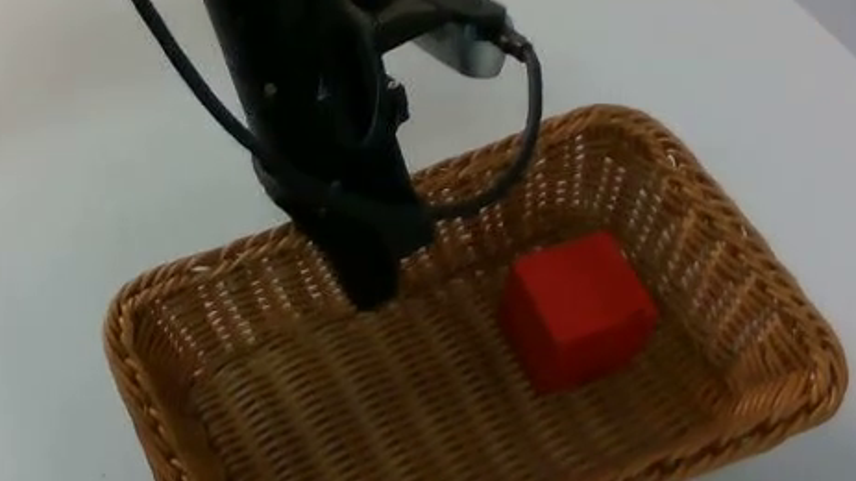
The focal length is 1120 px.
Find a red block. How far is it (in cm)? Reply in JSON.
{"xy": [575, 306], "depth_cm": 50.4}
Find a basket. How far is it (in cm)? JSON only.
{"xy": [350, 461], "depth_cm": 53.0}
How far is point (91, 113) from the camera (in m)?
0.642
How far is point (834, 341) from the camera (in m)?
0.504
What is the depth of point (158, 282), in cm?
51.4
